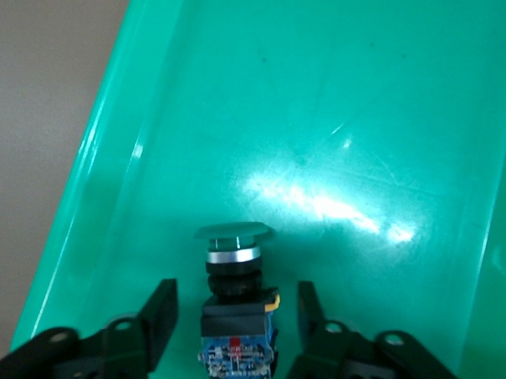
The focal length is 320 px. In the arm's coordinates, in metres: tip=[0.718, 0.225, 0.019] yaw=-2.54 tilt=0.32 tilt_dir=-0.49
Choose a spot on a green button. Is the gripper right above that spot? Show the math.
Green button: pixel (236, 291)
Where the gripper would land: (239, 297)
Gap right in the image: about 0.000 m
Gap up in the image: about 0.004 m
Image right, in the arm's axes = (cos(yaw), sin(yaw)) = (cos(-2.54), sin(-2.54)) = (-0.824, -0.566)
Image up, in the arm's axes = (-sin(yaw), cos(yaw)) = (0.566, -0.824)
Move = gap right * image right + gap up * image up = 0.000 * (-0.824, -0.566) + 0.004 * (0.566, -0.824) = (0.002, -0.003) m
Target = tip + move = (0.718, 0.225) + (0.002, -0.003) = (0.720, 0.222) m
Length of the move = sqrt(0.002^2 + (-0.003)^2) = 0.004 m
Lined up (within 0.02 m)? 0.004 < 0.02, so yes
